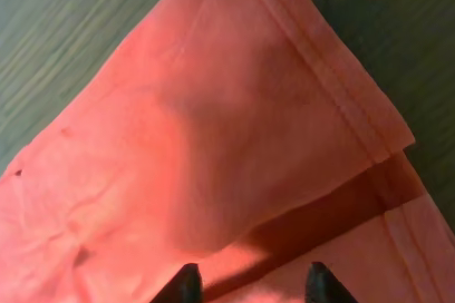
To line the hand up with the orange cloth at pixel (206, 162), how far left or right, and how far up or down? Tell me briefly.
Jog 1.9cm left and 1.1cm up.
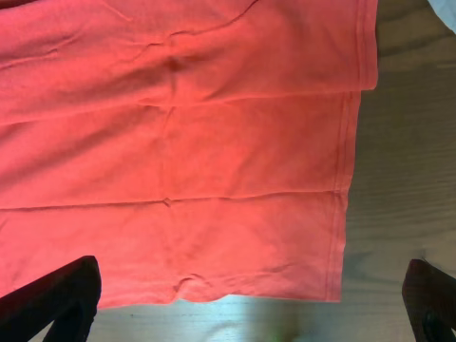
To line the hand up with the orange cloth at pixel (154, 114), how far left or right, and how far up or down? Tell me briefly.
Jog 7.9cm left and 0.9cm up.
